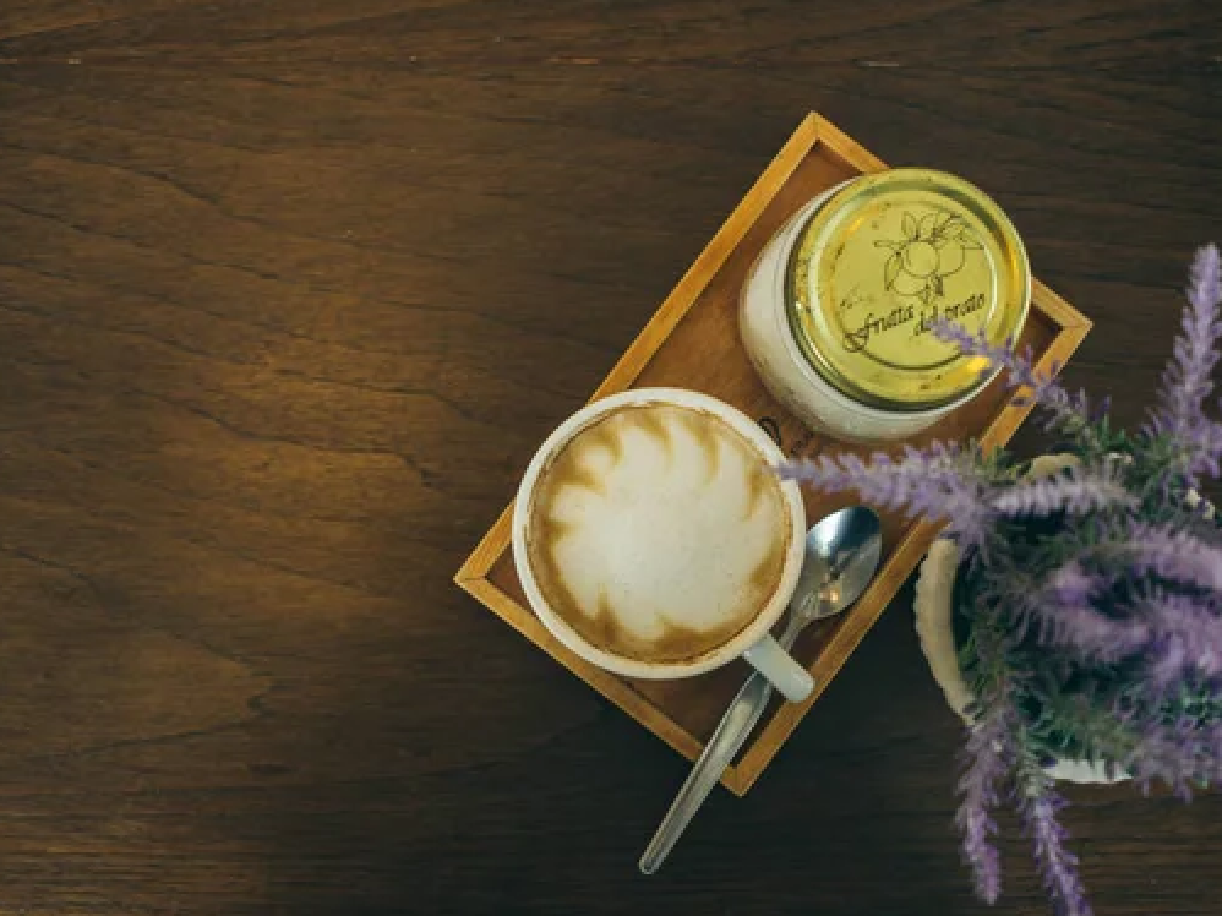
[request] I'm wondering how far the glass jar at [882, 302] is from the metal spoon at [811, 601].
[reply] roughly 0.105 m
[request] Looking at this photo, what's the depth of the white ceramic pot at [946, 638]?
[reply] I'd say 0.539 m.
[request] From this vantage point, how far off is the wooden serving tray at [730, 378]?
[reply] About 0.586 m.
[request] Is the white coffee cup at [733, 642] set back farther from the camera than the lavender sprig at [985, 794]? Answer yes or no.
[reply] yes
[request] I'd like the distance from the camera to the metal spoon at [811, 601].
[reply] Looks like 0.570 m.
